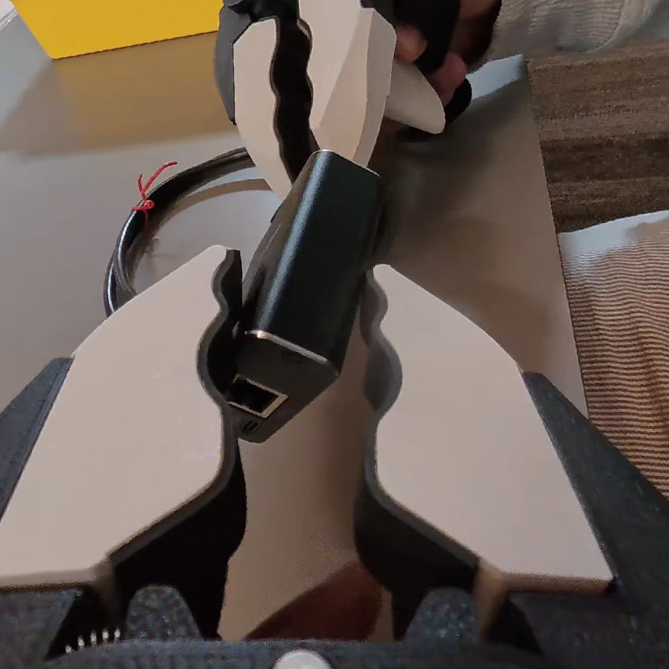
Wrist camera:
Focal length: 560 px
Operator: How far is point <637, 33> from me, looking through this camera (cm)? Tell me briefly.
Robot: From the viewpoint of this photo, point <637, 33> is 30.0 centimetres away.
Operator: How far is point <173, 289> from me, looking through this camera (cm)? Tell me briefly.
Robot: From the viewpoint of this photo, point <173, 289> is 11.1 centimetres away.
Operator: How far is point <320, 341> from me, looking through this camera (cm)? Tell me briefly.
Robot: From the viewpoint of this photo, point <320, 341> is 11.1 centimetres away.
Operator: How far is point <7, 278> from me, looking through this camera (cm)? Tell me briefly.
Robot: From the viewpoint of this photo, point <7, 278> is 28.4 centimetres away.
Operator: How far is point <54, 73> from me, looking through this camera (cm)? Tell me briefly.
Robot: From the viewpoint of this photo, point <54, 73> is 42.5 centimetres away.
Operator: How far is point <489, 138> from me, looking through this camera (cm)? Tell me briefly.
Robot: From the viewpoint of this photo, point <489, 138> is 28.2 centimetres away.
